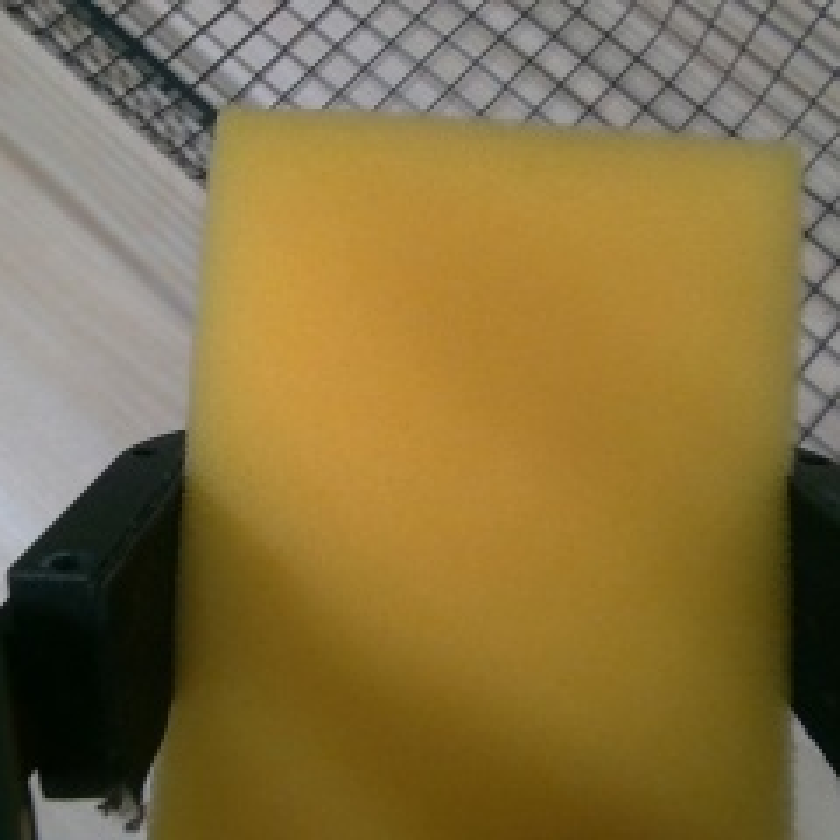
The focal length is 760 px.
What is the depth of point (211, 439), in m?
0.08
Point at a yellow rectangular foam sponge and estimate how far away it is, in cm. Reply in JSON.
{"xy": [481, 600], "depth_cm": 8.0}
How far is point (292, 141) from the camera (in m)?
0.08
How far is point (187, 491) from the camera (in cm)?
8.3
